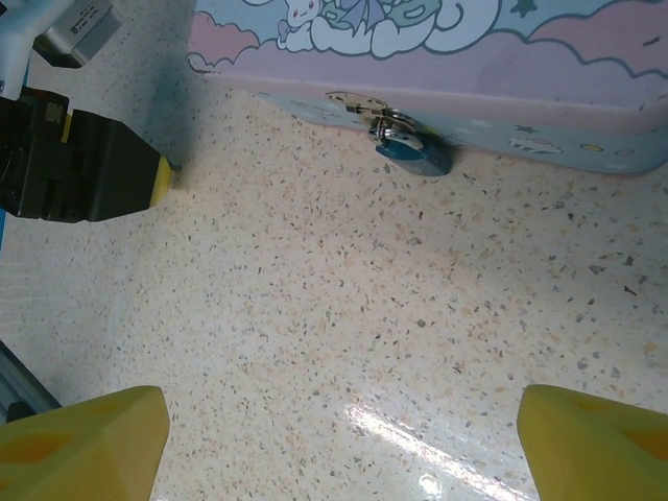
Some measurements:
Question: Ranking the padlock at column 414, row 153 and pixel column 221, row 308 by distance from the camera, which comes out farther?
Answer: The more distant is pixel column 221, row 308.

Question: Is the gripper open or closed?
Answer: Open

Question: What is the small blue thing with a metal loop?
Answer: A padlock

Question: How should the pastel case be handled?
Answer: Unlock it before trying to lift the lid, and don't force it open.

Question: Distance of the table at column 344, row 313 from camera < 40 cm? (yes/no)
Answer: yes

